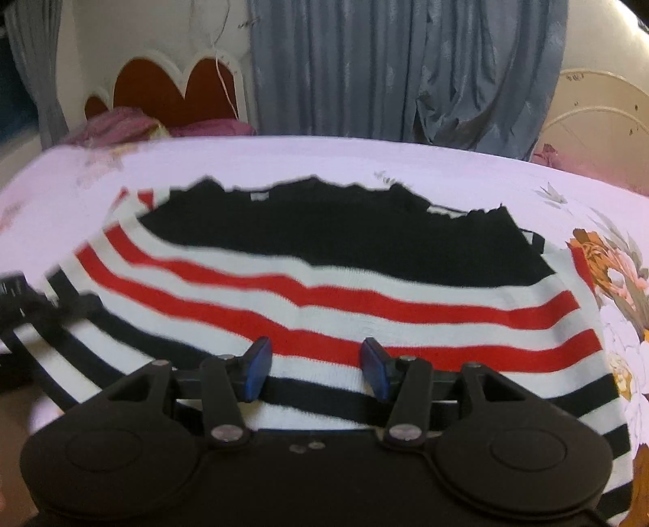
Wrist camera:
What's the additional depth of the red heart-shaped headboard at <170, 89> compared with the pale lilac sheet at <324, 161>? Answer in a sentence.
The difference in camera distance, the red heart-shaped headboard at <170, 89> minus the pale lilac sheet at <324, 161>, is 0.999 m.
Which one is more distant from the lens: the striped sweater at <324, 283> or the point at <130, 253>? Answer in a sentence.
Of the pair the striped sweater at <324, 283> and the point at <130, 253>, the one farther out is the point at <130, 253>.
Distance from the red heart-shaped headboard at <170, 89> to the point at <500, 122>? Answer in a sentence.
Measured in 3D, the distance from the point at <500, 122> to the red heart-shaped headboard at <170, 89> is 1.744 m.
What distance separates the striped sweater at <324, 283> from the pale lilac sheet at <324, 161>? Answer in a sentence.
The estimated distance from the pale lilac sheet at <324, 161> to the striped sweater at <324, 283> is 0.228 m.
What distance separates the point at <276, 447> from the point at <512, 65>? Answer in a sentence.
The actual distance between the point at <276, 447> and the point at <512, 65> is close to 1.451 m.
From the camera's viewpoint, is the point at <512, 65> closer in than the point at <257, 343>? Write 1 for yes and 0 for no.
0
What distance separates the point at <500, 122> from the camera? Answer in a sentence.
The point at <500, 122> appears at a camera distance of 1.026 m.
